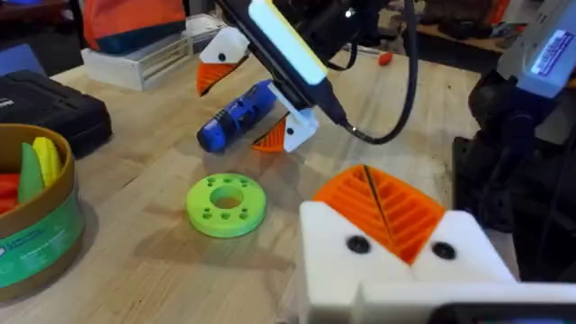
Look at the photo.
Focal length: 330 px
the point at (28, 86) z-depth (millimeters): 434
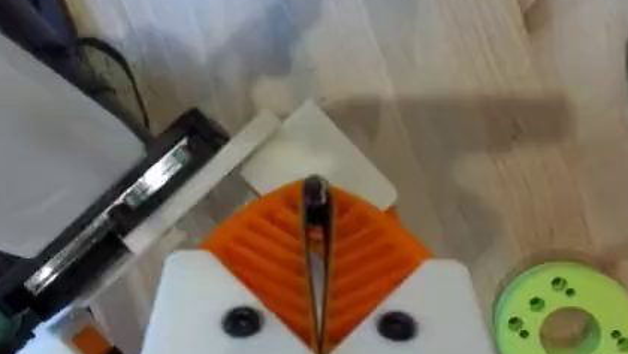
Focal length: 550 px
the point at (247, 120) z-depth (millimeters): 381
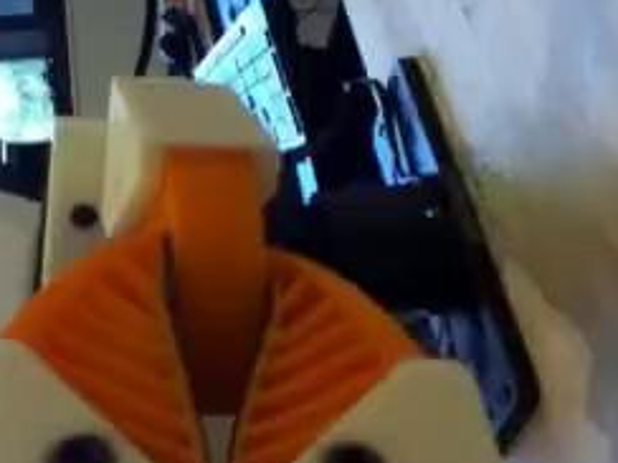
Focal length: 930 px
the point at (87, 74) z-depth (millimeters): 2932
